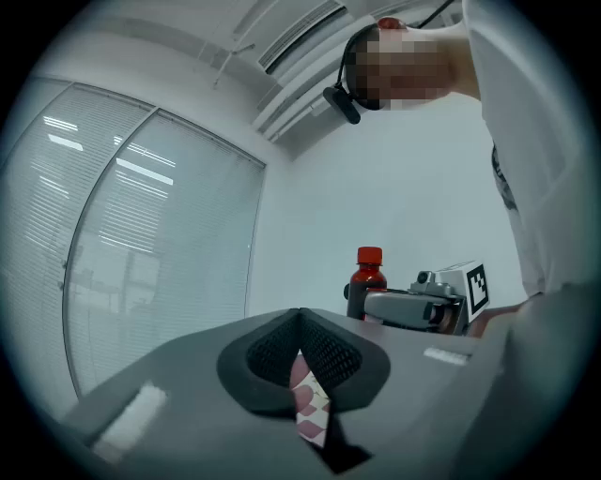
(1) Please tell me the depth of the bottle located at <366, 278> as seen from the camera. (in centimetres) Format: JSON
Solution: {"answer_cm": 16.3}
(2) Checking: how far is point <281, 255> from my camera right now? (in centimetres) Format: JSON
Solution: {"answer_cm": 129.4}
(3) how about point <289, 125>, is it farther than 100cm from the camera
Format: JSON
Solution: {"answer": true}
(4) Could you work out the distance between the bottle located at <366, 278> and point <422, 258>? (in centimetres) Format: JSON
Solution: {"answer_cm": 64.9}
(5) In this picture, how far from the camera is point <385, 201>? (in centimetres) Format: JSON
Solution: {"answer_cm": 78.1}
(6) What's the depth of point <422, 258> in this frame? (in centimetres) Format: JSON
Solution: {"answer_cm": 56.6}
